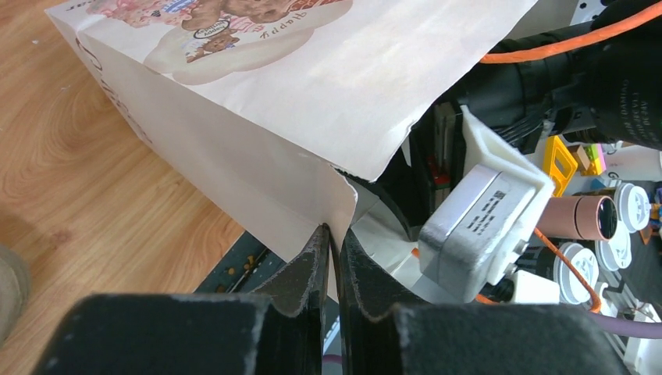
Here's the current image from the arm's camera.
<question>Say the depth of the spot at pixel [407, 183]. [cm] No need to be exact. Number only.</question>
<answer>22</answer>
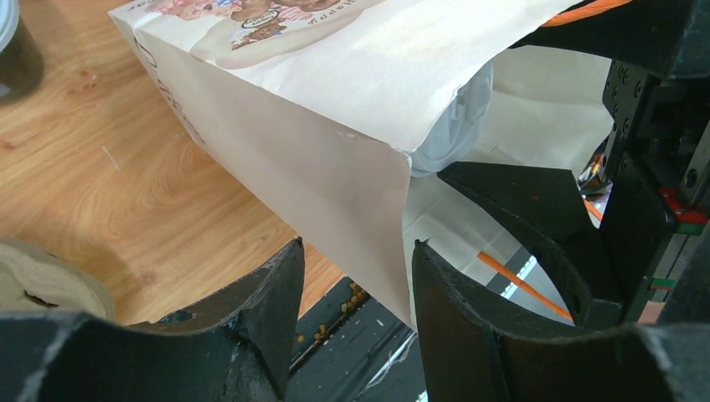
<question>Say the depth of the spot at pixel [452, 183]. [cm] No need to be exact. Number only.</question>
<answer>21</answer>
